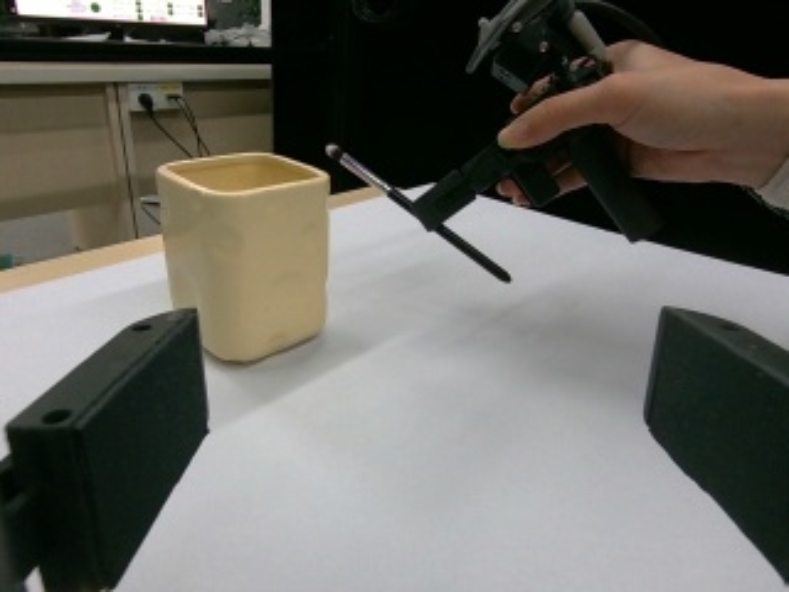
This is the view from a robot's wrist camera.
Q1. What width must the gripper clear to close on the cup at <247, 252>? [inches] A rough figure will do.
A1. 4 inches.

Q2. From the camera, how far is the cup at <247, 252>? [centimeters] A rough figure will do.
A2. 29 centimeters.

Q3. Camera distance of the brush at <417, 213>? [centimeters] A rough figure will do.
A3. 36 centimeters.

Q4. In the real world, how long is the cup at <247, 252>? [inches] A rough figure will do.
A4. 5 inches.

